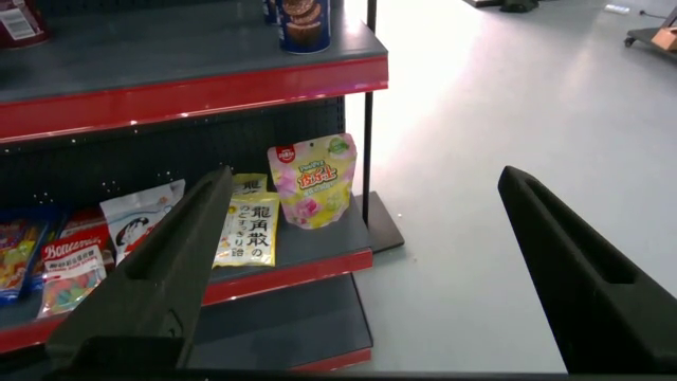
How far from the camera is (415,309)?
126.5cm

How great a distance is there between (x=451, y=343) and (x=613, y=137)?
170.4cm

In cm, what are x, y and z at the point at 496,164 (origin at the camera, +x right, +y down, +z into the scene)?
(84.7, -14.0, 184.7)

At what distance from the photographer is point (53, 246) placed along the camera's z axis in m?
0.711

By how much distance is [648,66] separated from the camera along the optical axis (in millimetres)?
2591

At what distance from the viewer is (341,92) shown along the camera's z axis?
44.4cm

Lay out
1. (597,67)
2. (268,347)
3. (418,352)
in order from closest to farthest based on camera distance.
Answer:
(268,347) → (418,352) → (597,67)

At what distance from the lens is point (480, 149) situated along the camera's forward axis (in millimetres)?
1940

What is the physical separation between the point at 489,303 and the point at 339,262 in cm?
82.2

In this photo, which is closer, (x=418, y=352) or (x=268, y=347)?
(x=268, y=347)

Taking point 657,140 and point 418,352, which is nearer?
point 418,352

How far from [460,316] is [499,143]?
1133mm

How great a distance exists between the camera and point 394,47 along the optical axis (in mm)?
2779

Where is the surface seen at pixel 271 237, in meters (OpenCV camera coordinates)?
(-0.140, 0.100, 0.754)

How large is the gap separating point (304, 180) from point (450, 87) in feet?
6.579

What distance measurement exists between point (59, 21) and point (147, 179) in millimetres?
378

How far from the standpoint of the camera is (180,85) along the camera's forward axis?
39.8 cm

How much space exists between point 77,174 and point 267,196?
434 mm

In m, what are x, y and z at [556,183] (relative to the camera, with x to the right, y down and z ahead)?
(1.110, -0.038, 1.756)

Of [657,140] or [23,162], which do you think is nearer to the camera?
[23,162]

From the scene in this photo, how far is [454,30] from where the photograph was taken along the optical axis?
3041mm

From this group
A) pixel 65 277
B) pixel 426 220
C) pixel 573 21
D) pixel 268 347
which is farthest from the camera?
pixel 573 21

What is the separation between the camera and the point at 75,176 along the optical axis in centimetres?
80.4
